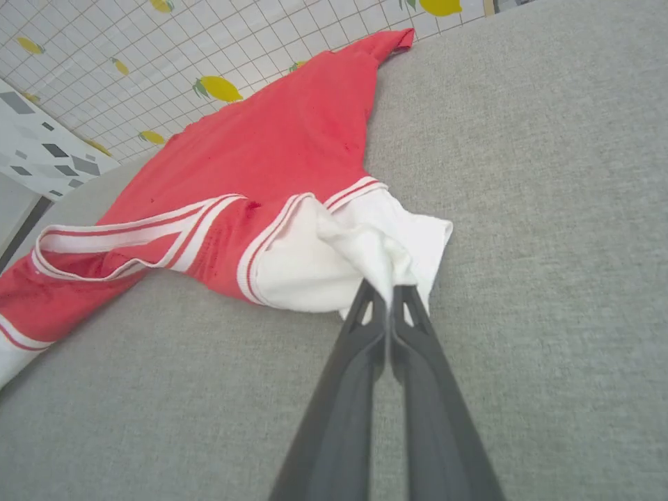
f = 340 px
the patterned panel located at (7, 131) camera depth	121.5 cm
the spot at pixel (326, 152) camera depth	23.4 cm
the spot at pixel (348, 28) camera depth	74.6 cm
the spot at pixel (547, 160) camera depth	16.3 cm
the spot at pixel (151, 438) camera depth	20.6 cm
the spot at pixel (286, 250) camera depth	16.6 cm
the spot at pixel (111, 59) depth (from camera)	92.0 cm
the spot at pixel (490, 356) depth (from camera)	13.3 cm
